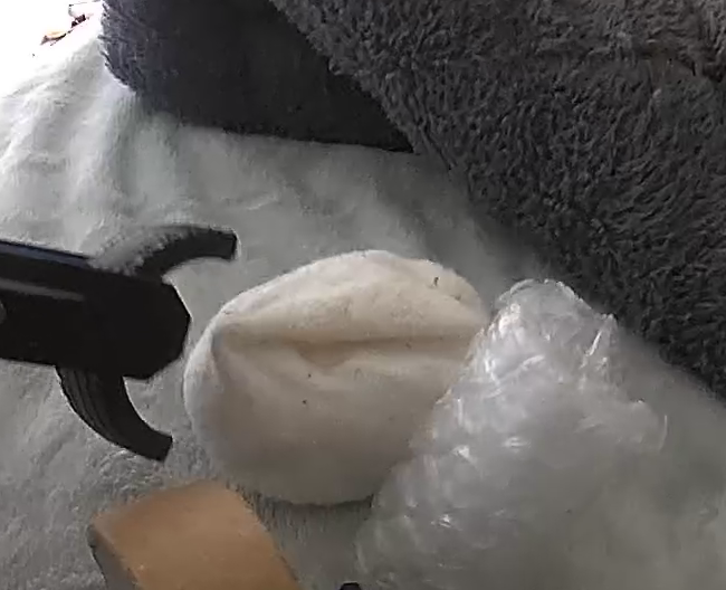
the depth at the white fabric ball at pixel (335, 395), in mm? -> It's 129 mm away.
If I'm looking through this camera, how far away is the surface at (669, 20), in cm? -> Close to 19.0 cm.
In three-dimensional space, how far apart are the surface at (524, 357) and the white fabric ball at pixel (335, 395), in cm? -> That's roughly 4.3 cm.
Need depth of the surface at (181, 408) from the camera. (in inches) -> Somewhere near 6.4 in.
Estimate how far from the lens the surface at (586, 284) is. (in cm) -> About 21.1 cm.
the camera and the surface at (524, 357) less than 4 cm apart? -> no
